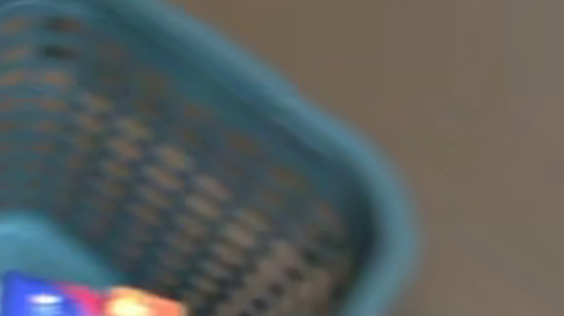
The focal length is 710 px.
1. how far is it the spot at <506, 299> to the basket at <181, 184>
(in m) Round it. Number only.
0.33
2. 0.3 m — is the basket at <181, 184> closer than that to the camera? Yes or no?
no
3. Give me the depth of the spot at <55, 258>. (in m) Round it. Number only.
0.58
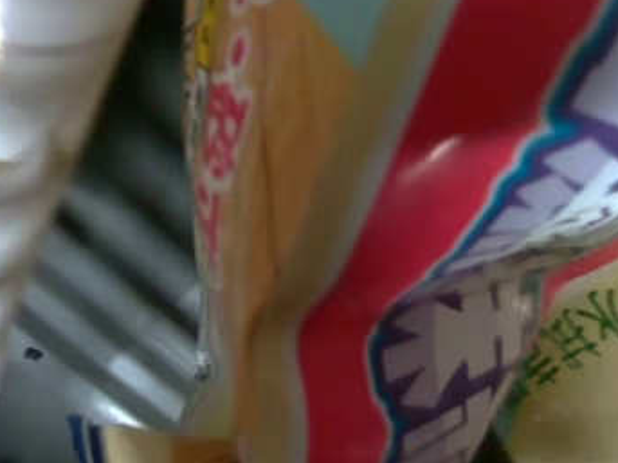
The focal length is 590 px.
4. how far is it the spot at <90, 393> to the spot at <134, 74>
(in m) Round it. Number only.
0.07
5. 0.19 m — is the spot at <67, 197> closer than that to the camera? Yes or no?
yes
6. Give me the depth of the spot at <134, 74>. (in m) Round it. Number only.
0.10
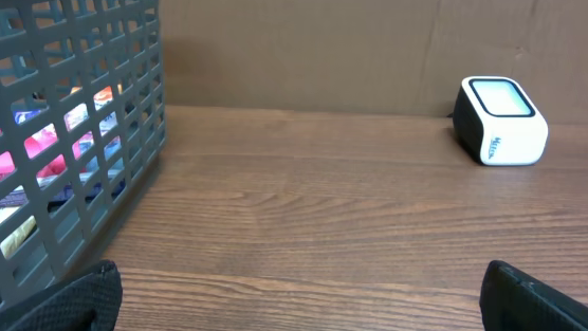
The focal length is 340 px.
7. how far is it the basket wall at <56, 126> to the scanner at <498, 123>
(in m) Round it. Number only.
0.48
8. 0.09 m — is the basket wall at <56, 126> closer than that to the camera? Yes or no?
no
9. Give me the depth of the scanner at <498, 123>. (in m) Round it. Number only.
0.44
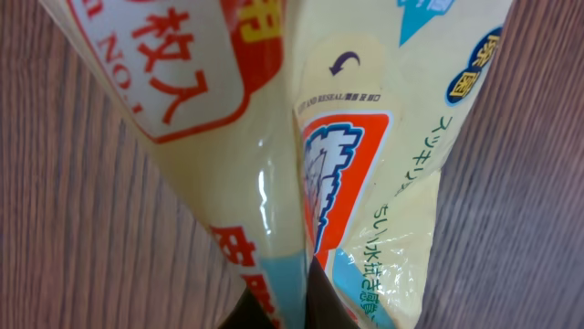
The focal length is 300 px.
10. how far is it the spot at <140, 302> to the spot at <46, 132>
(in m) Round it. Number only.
0.11
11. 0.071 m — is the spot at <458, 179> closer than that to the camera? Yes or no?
no
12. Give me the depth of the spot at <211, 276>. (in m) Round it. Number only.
0.17
